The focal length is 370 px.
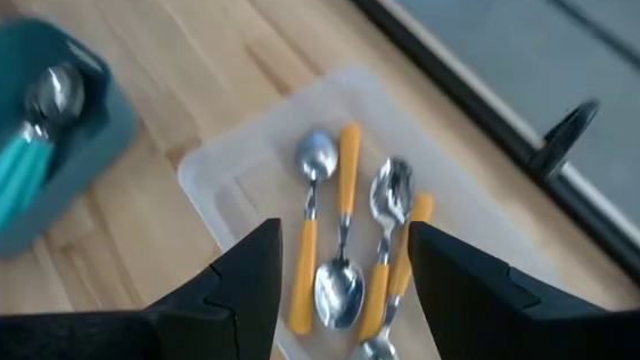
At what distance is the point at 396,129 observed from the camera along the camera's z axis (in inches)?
14.81

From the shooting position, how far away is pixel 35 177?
348 mm

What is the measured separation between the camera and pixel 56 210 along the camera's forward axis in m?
0.34

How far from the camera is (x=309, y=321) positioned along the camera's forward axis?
308 mm

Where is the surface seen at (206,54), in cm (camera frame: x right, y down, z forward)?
(-12.9, -14.3, 41.4)

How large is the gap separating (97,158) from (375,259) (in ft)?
0.89

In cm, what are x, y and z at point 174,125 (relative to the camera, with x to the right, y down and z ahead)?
(-15.1, -5.6, 38.1)

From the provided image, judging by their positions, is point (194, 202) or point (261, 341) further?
point (194, 202)

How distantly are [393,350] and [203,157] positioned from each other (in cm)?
24.6

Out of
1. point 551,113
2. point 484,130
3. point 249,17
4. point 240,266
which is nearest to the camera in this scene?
point 240,266

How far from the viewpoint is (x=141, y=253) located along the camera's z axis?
1.092ft

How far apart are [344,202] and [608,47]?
1571 mm

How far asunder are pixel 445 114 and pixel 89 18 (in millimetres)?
429

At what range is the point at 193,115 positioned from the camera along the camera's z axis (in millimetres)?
385

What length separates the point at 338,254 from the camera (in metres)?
0.33

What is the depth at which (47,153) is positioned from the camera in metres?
0.36

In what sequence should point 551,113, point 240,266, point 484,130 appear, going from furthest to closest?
point 551,113 > point 484,130 > point 240,266

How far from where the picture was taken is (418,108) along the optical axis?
38.5cm

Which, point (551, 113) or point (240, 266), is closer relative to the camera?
point (240, 266)

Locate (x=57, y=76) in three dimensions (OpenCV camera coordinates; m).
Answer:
(-0.265, -0.104, 0.366)

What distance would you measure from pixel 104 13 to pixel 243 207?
309 mm

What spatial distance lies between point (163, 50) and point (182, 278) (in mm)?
258

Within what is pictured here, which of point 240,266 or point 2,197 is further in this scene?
point 2,197
